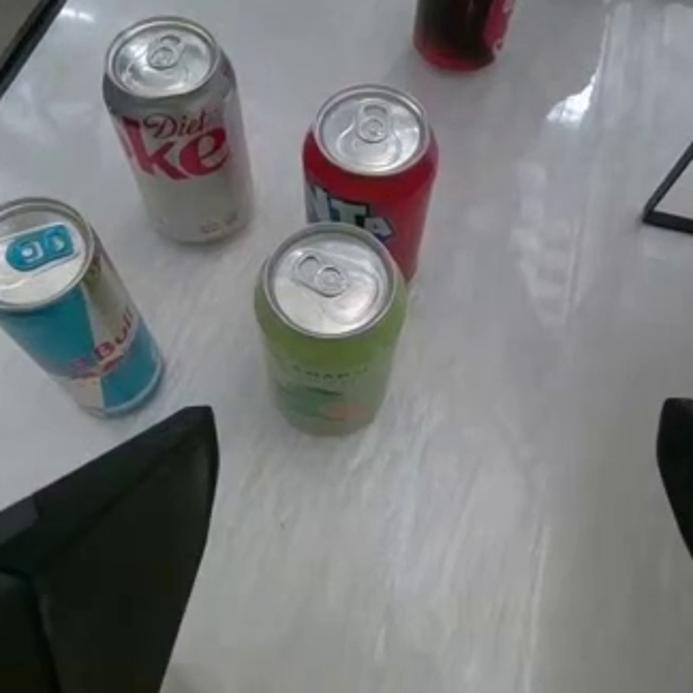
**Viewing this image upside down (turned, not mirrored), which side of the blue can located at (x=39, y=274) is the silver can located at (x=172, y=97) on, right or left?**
left

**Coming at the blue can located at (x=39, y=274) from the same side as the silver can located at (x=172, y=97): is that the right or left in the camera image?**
right

